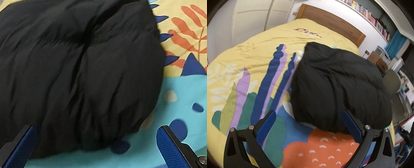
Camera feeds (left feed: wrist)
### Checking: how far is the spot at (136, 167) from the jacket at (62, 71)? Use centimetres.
17.3 cm

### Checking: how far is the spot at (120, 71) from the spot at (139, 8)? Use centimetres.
13.5 cm

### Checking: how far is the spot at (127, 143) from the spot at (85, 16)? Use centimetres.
20.7 cm

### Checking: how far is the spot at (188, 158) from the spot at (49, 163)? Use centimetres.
24.8 cm

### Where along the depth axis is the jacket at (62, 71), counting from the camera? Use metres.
0.192 m

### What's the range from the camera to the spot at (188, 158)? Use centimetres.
7.2 cm

